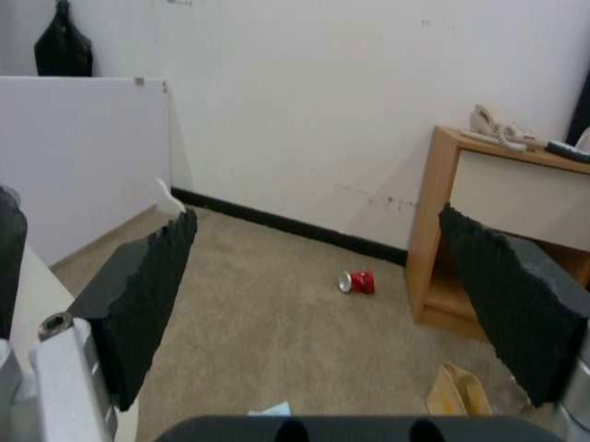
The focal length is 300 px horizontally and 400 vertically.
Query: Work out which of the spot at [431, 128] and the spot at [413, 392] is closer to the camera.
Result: spot at [413, 392]
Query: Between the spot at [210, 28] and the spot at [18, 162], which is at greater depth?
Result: spot at [210, 28]
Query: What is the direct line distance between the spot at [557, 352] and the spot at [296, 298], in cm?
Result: 90.3
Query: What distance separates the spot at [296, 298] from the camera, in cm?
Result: 95.9
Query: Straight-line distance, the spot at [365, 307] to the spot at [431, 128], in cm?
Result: 54.2
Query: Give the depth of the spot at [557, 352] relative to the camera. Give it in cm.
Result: 7.3
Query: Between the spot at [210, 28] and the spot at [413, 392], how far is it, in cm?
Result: 117.9
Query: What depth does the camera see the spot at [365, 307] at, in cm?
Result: 97.3
